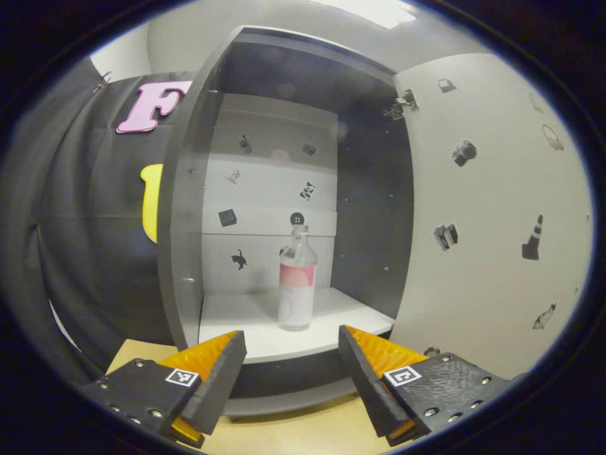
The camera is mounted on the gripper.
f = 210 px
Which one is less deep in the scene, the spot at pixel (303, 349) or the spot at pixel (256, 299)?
Between the spot at pixel (303, 349) and the spot at pixel (256, 299), the one more in the foreground is the spot at pixel (303, 349).
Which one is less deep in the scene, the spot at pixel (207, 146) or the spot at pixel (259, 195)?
Between the spot at pixel (207, 146) and the spot at pixel (259, 195), the one more in the foreground is the spot at pixel (207, 146).
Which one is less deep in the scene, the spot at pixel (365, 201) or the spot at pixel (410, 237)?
Between the spot at pixel (365, 201) and the spot at pixel (410, 237), the one more in the foreground is the spot at pixel (410, 237).
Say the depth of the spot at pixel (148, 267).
The distance from the camera to the spot at pixel (148, 267) is 52 cm.
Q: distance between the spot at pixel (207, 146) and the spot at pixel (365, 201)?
The distance of the spot at pixel (207, 146) from the spot at pixel (365, 201) is about 38 cm.
